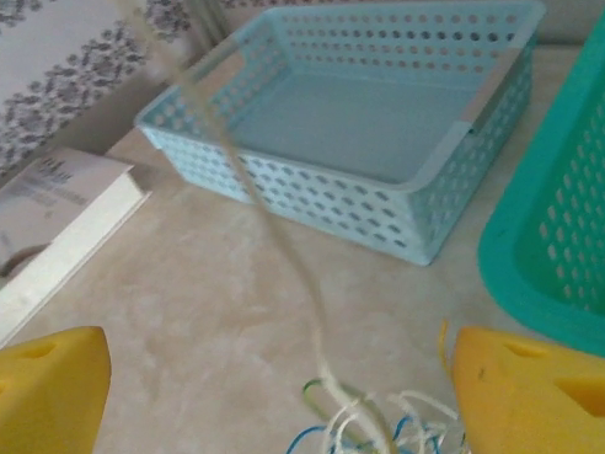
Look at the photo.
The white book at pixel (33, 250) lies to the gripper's left.
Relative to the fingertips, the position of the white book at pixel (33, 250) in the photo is higher.
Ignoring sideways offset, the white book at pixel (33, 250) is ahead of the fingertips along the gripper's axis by 11.2 inches.
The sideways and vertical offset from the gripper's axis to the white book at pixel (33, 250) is 8.6 inches left and 7.0 inches down.
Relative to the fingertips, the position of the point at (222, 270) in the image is higher.
